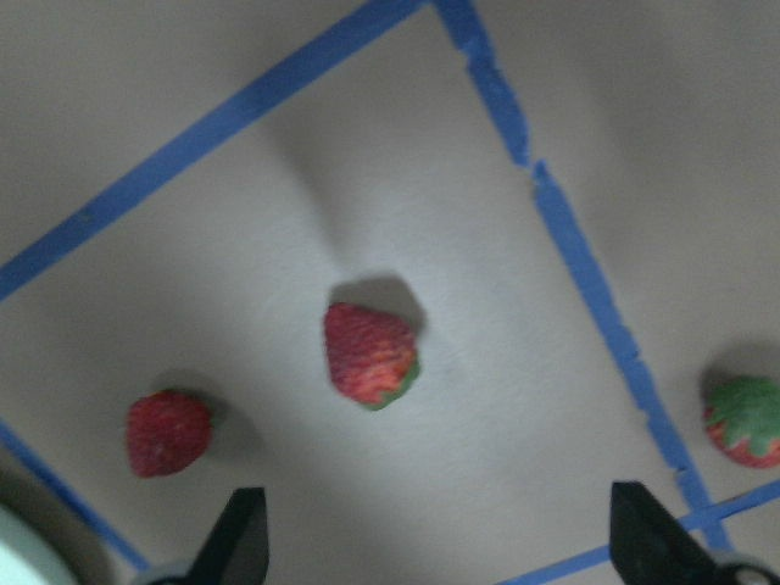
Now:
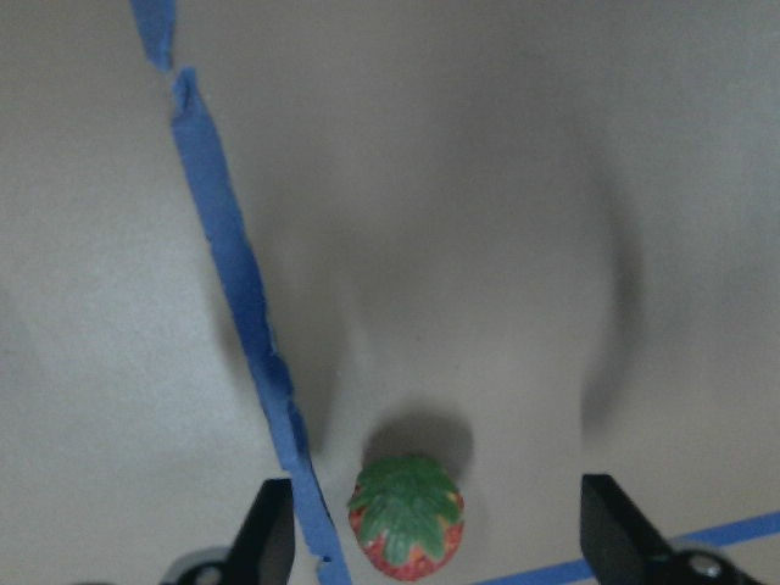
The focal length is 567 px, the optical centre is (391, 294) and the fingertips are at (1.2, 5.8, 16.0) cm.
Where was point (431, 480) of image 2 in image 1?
[772, 390]
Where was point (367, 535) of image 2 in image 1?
[730, 440]
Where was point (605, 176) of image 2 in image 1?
out of view
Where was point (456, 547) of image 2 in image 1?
out of view
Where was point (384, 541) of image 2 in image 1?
[747, 441]
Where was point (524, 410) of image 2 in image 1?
out of view
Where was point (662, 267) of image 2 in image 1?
out of view
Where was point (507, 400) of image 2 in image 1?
out of view
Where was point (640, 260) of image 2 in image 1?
out of view
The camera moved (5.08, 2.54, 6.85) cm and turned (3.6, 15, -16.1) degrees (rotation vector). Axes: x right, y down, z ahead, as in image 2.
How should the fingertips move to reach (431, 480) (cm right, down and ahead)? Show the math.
Match in image 1: (772, 390)
Lens distortion: small
With the camera's turn undone = (772, 390) rotated by (-3.6, -15, 16.1) degrees = (551, 486)
Disparity in x = 551 - 431 = 120 px
Pixels from centre = 551 - 391 = 160 px
Depth = (focal length * move right - pixels from centre * move ahead) / disparity = (567 * 5.08 - 160 * 6.85) / 120 = (2880.36 - 1096) / 120 = 1784.36 / 120 = 14.9 cm
Right of the camera = (x - centre x) * depth / focal length = (431 - 391) * 14.9 / 567 = 1.1 cm
Down from the camera = (y - centre y) * depth / focal length = (480 - 294) * 14.9 / 567 = 4.9 cm
From the fingertips = (right, down, depth) - fingertips = (1.1, 4.9, 14.9) - (1.2, 5.8, 16.0) = (-0.1, -0.9, -1.1) cm
Between the fingers? maybe
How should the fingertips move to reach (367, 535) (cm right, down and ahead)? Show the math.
Match in image 1: (730, 440)
Lens distortion: small
With the camera's turn undone = (730, 440) rotated by (-3.6, -15, 16.1) degrees = (507, 524)
Disparity in x = 507 - 367 = 140 px
Pixels from centre = 507 - 391 = 116 px
Depth = (focal length * move right - pixels from centre * move ahead) / disparity = (567 * 5.08 - 116 * 6.85) / 140 = (2880.36 - 794.6) / 140 = 2085.76 / 140 = 14.9 cm
Right of the camera = (x - centre x) * depth / focal length = (367 - 391) * 14.9 / 567 = -0.6 cm
Down from the camera = (y - centre y) * depth / focal length = (535 - 294) * 14.9 / 567 = 6.3 cm
From the fingertips = (right, down, depth) - fingertips = (-0.6, 6.3, 14.9) - (1.2, 5.8, 16.0) = (-1.8, 0.5, -1.1) cm
Between the fingers? yes
